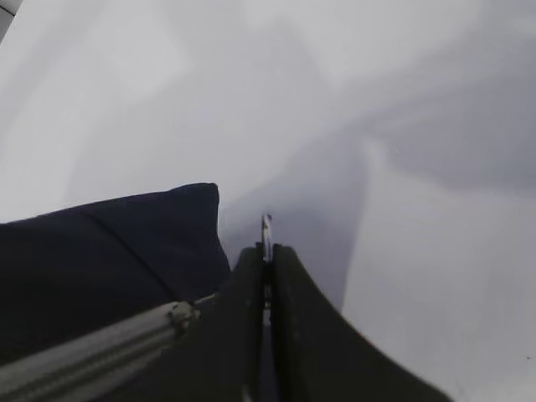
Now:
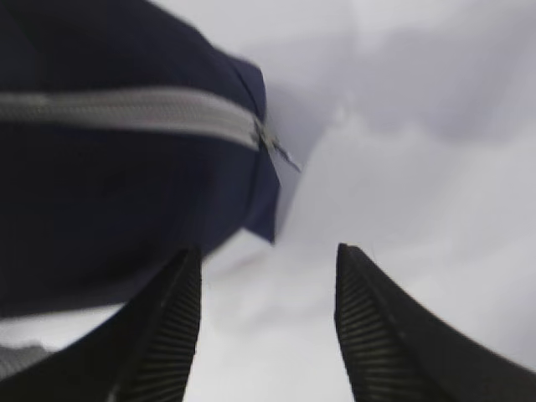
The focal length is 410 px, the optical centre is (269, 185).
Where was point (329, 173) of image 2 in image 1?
[377, 285]
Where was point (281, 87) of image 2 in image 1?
[300, 201]
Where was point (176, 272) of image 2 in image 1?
on the gripper
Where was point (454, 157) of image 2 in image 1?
[522, 232]
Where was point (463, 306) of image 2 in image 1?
out of view
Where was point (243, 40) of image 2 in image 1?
[252, 164]
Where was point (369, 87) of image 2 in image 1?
[393, 176]
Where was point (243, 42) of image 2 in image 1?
[252, 166]
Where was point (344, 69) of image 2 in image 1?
[360, 165]
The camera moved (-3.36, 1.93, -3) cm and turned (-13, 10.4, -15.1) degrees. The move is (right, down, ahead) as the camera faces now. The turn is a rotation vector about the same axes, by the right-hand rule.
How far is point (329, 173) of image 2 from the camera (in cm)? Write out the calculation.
In image 1: (377, 285)
Lens distortion: small
With the camera's turn undone = (377, 285) rotated by (13, -10.4, 15.1) degrees = (283, 203)
Disparity in x = 283 - 329 = -46 px
Pixels from centre = 283 - 269 = 14 px
Depth = (focal length * move right - pixels from centre * move ahead) / disparity = (410 * (-3.36) - 14 * (-3)) / (-46) = (-1377.6 - (-42)) / (-46) = -1335.6 / (-46) = 29.0 cm
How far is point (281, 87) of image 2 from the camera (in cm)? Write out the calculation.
In image 1: (300, 201)
Lens distortion: small
With the camera's turn undone = (300, 201) rotated by (13, -10.4, 15.1) degrees = (233, 106)
Disparity in x = 233 - 281 = -48 px
Pixels from centre = 233 - 269 = -36 px
Depth = (focal length * move right - pixels from centre * move ahead) / disparity = (410 * (-3.36) - (-36) * (-3)) / (-48) = (-1377.6 - 108) / (-48) = -1485.6 / (-48) = 30.9 cm
